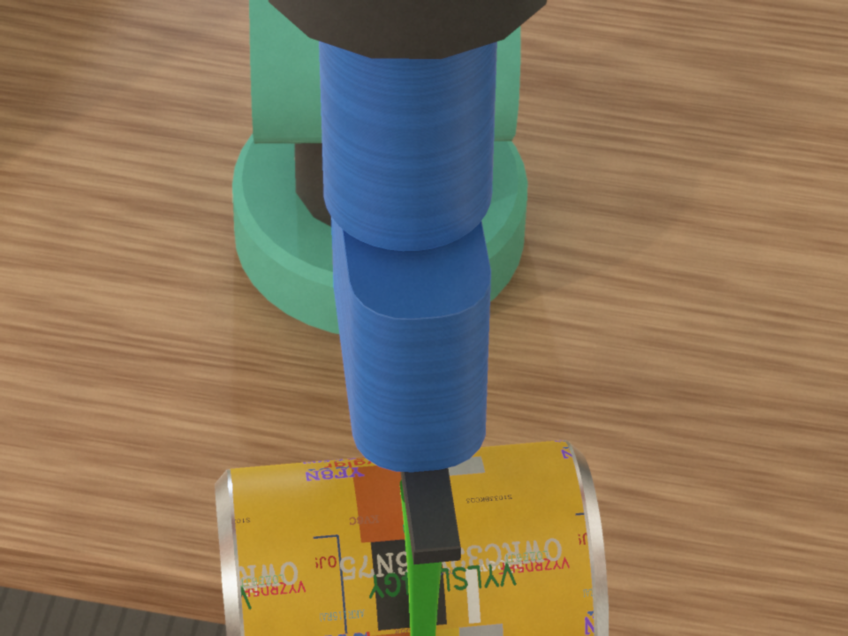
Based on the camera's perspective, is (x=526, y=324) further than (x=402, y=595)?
Yes

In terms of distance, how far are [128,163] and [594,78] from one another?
20.8 cm

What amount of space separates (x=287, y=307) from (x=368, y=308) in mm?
407

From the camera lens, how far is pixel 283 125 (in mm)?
975

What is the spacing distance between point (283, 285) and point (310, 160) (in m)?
0.053

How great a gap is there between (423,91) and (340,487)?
182 millimetres

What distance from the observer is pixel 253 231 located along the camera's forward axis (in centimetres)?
103.9

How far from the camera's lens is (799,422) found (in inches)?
40.26

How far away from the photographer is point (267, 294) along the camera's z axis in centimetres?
105.2

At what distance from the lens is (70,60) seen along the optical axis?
1151mm

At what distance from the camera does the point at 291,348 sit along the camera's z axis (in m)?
1.043

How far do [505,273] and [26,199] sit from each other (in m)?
0.205

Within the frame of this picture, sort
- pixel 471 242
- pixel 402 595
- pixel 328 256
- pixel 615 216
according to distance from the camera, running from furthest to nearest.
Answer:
pixel 615 216 → pixel 328 256 → pixel 402 595 → pixel 471 242

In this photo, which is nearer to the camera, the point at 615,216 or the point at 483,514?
the point at 483,514

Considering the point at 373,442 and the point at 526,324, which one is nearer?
the point at 373,442

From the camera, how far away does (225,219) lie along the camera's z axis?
1.089 meters

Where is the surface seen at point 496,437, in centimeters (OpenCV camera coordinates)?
(2.8, 4.6, 101.4)

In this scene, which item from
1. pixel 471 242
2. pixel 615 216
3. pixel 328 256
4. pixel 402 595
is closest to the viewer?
pixel 471 242

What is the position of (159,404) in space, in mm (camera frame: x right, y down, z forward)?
(-103, 34, 1022)

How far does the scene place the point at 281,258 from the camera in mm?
1030

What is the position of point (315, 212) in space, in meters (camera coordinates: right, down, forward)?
(-0.043, -0.042, 1.039)

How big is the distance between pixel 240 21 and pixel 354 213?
0.538m

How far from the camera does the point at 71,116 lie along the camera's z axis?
1.128 m
